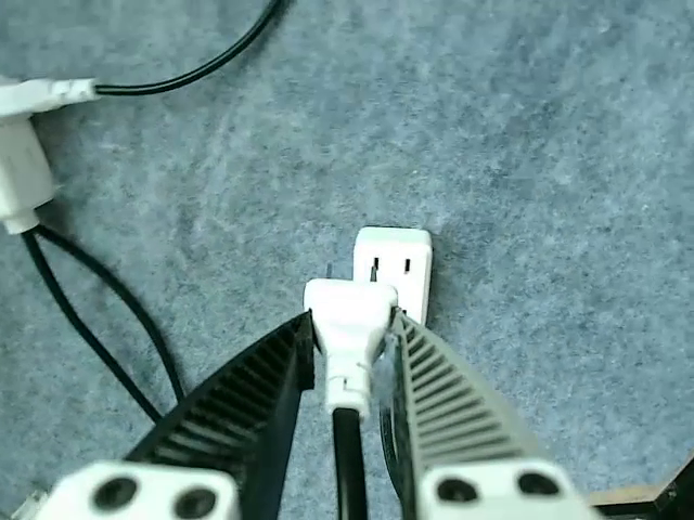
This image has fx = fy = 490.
Q1. Find the distance between the spot at pixel (609, 298) and the camera. (Unit: centimetres) Format: JSON
A1. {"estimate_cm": 21}

Q2. In terms of distance from the camera, does the spot at pixel (79, 319) exceed the white outlet socket near (393, 267)? Format: JSON
A2. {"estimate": true}

Q3. How far does the spot at pixel (478, 165) sit from the white outlet socket near (393, 267)? (Unit: centimetres) Format: JSON
A3. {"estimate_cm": 5}

Q4. What's the depth to the grey tabletop near (541, 163)? (Unit: centimetres) Format: JSON
A4. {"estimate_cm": 19}

